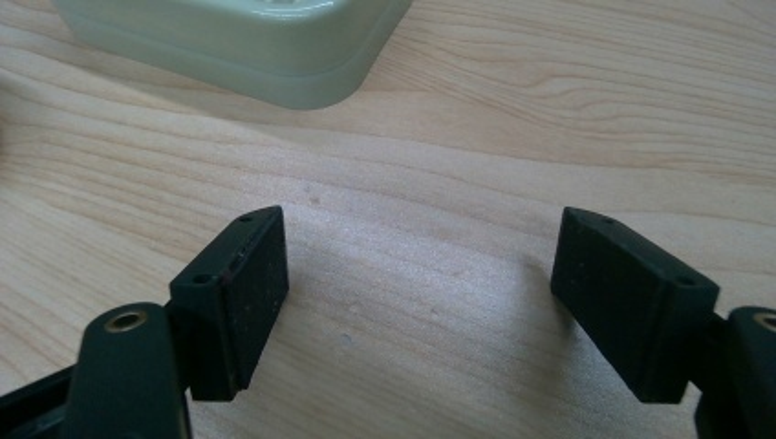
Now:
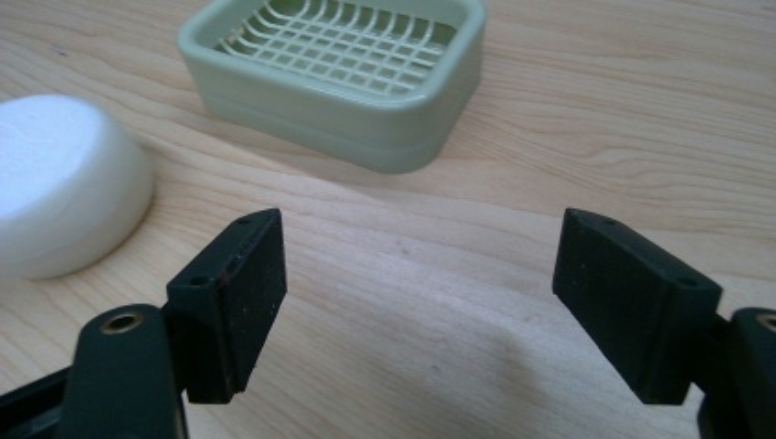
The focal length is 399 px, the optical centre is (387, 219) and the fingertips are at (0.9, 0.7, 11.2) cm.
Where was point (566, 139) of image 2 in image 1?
[507, 68]
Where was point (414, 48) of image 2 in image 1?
out of view
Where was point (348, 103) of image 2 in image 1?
[240, 14]
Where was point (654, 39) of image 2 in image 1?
out of view
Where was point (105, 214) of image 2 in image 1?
out of view
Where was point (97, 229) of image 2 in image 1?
out of view
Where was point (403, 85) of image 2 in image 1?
out of view
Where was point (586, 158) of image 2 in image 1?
[529, 88]
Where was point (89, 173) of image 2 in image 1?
out of view
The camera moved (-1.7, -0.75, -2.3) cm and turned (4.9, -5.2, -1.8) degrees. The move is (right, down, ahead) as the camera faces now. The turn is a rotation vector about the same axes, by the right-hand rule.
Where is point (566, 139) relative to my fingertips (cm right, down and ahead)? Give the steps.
Match in image 1: (507, 68)
Lens distortion: small
With the camera's turn undone = (507, 68) rotated by (-4.9, 5.2, 1.8) degrees = (548, 106)
Shift in y = 106 - 139 = -33 px
Pixels from centre = 106 - 219 = -113 px
Depth = (focal length × move down - pixels from centre × move ahead) / shift = (399 × (-0.75) - (-113) × (-2.3)) / (-33) = (-299.25 - 259.9) / (-33) = -559.15 / (-33) = 16.9 cm
Right of the camera = (x - centre x) × depth / focal length = (566 - 387) × 16.9 / 399 = 7.6 cm
Down from the camera = (y - centre y) × depth / focal length = (139 - 219) × 16.9 / 399 = -3.4 cm
Offset = (right, down, depth) - fingertips = (7.6, -3.4, 16.9) - (0.9, 0.7, 11.2) = (6.7, -4.1, 5.7) cm
Would closing now pinch that exact spot? no
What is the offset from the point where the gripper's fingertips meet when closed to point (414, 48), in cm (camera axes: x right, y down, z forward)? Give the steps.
Match in image 1: out of view, so can't triangulate
Estimated depth ≈ 17.9 cm
Right of the camera = (x - centre x) × depth / focal length = (414 - 387) × 17.9 / 399 = 1.2 cm
Down from the camera = (y - centre y) × depth / focal length = (48 - 219) × 17.9 / 399 = -7.7 cm
Offset = (right, down, depth) - fingertips = (1.2, -7.7, 17.9) - (0.9, 0.7, 11.2) = (0.3, -8.4, 6.7) cm
Would closing now pinch that exact spot? no
